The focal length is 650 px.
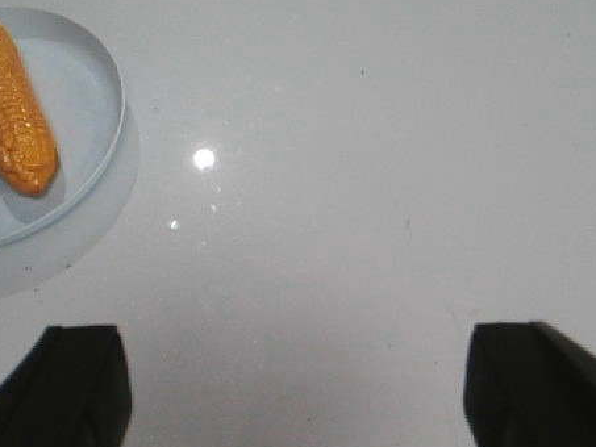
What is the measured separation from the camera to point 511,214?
0.387m

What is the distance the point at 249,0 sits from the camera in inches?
18.39

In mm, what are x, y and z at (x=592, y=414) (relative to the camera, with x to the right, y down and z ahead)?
(38, 24, 85)

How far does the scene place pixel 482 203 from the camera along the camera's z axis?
0.390m

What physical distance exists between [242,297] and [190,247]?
0.146 feet

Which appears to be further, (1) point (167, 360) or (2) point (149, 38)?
(2) point (149, 38)

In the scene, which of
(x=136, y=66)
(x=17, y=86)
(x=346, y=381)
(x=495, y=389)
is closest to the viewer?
(x=495, y=389)

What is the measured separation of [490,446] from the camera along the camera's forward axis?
0.328 ft

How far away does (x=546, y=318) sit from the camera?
359 mm

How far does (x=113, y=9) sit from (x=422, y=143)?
24.4cm

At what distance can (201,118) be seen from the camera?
420 millimetres

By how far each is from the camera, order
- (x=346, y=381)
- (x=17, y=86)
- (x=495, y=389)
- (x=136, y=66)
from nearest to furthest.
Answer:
(x=495, y=389) < (x=346, y=381) < (x=17, y=86) < (x=136, y=66)

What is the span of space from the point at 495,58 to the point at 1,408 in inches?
16.38

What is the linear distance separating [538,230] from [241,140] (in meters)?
0.188

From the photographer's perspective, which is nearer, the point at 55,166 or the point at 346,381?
the point at 346,381

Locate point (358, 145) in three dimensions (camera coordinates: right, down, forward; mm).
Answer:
(38, -50, 409)

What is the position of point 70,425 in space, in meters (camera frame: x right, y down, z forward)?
(-0.029, 0.026, 0.085)

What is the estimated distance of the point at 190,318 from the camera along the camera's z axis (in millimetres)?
360

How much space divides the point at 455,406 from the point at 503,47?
246mm

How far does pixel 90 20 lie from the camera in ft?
1.513

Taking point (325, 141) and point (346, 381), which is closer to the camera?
point (346, 381)

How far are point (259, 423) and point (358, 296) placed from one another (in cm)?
8.7

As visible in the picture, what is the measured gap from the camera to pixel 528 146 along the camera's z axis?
0.408 meters
